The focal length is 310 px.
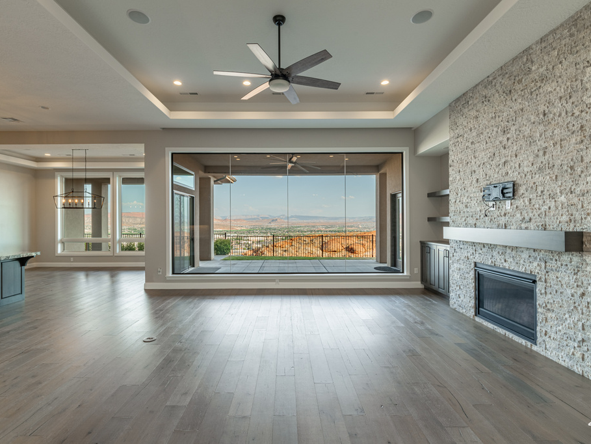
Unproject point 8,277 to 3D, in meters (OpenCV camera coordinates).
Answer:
(-4.85, 0.94, 5.12)

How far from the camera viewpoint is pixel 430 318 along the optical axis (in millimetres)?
4533

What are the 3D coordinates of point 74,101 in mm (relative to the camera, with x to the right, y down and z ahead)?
(-3402, -1845, 4694)

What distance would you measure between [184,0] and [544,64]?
3698 mm

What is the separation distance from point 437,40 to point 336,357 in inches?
153

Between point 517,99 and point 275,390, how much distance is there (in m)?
4.04

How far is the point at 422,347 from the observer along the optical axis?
137 inches

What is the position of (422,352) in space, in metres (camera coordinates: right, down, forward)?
(1.33, 1.37, 3.35)

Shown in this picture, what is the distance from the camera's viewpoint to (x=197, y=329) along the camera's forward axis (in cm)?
399

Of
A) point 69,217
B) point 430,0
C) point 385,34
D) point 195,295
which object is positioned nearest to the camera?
point 430,0

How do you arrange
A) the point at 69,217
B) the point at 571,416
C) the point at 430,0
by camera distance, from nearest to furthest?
1. the point at 571,416
2. the point at 430,0
3. the point at 69,217

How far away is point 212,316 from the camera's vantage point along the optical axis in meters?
4.56

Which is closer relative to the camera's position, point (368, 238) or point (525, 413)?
point (525, 413)

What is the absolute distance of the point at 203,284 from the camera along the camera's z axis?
6.40 m

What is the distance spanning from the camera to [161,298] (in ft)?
18.5

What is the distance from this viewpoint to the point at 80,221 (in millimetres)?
9770

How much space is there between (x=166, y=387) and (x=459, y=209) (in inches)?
179

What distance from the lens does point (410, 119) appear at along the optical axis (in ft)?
19.4

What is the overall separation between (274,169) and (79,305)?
14.0ft

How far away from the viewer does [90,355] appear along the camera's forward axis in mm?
3203

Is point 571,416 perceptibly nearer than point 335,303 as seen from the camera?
Yes

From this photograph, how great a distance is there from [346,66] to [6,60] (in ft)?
13.7

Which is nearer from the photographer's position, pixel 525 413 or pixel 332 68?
pixel 525 413
